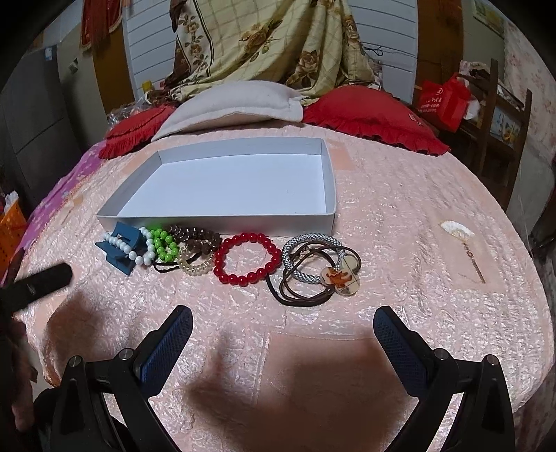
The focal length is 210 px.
Determine the additional camera distance of the pink bedspread at (x=400, y=216) over the blue clip at (x=118, y=253). I need it in millimeters.
Answer:
48
Which sits further from the lens, the empty tray at (x=215, y=220) or pixel (x=277, y=344)?
Answer:
empty tray at (x=215, y=220)
How far away from the viewer does pixel (x=188, y=401) sit? I need it in millimeters.
Answer:
120
How far is the empty tray at (x=215, y=220) from the blue clip at (x=118, y=253)? I need it in millimeters.
Answer:
124
Please determine how far apart pixel (x=289, y=336) and the pink bedspread at (x=400, y=216) are. I need it in millimeters.
Answer:
200
Of pixel (x=280, y=361) and pixel (x=127, y=183), which sits deeper in the scene?
Answer:
pixel (x=127, y=183)
Pixel (x=176, y=168) nearer to the lens than pixel (x=289, y=336)? Reply YES or NO.
Answer:
NO
In three-dimensional space, how far apart are pixel (x=155, y=315) and pixel (x=188, y=401)? I need it in millimeters.
Answer:
86
